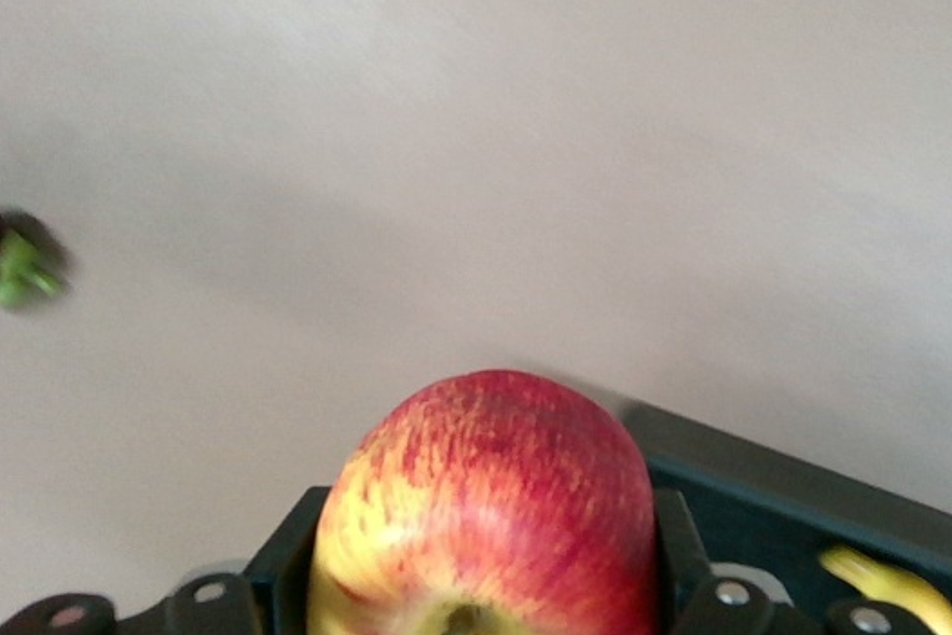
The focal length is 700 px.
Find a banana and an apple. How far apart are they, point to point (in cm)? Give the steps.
Banana: pixel (882, 583), depth ≈ 38.6 cm
Apple: pixel (484, 567), depth ≈ 11.4 cm
Gap across the image ≈ 23.6 cm
Depth gap = 38.6 - 11.4 = 27.2 cm
Straight-line distance = √(gap across the image² + depth gap²) = √(23.6² + 27.2²) = 36.0 cm
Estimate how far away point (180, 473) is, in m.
0.439
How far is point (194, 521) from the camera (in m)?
0.443
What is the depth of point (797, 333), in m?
0.393
